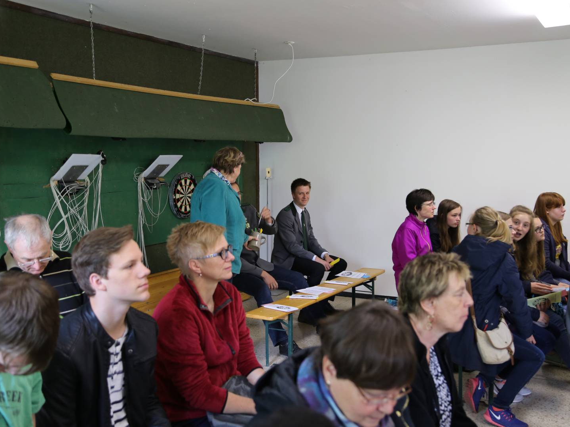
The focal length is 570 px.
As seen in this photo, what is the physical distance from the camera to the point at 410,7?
14.4ft

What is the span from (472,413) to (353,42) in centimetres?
379

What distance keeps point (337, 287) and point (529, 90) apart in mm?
2913

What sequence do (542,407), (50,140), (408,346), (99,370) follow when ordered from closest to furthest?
1. (408,346)
2. (99,370)
3. (542,407)
4. (50,140)

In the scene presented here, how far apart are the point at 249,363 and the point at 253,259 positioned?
8.39 ft

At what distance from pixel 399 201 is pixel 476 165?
93cm

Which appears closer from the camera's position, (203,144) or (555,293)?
(555,293)

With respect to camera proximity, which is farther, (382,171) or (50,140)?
(382,171)

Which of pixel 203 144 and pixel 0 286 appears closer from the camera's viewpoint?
pixel 0 286

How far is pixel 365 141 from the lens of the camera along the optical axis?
6.62m

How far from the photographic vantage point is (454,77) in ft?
20.0

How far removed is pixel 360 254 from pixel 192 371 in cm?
473

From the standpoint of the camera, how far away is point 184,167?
5.94 metres

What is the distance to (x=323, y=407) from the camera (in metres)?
1.38

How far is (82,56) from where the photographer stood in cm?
483

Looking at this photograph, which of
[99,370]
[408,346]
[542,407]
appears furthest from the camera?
[542,407]

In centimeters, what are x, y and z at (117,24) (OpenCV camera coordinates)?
(-147, -166, 499)

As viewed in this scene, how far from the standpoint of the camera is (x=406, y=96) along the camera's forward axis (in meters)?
6.35

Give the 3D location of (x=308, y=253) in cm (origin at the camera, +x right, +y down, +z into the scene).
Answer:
(23, 40, 568)

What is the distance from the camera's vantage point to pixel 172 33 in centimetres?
538

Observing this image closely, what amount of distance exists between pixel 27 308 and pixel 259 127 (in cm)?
497

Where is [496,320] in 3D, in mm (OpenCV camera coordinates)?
(1276, 646, 3384)

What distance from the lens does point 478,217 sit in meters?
3.43
